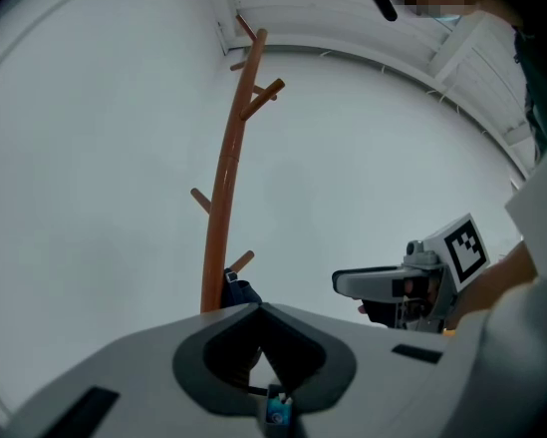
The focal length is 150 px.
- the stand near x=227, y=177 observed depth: 21.3cm
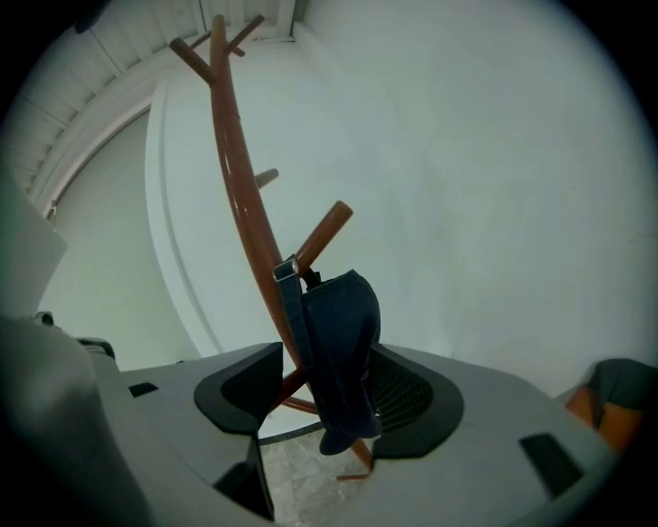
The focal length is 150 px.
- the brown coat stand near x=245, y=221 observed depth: 13.9cm
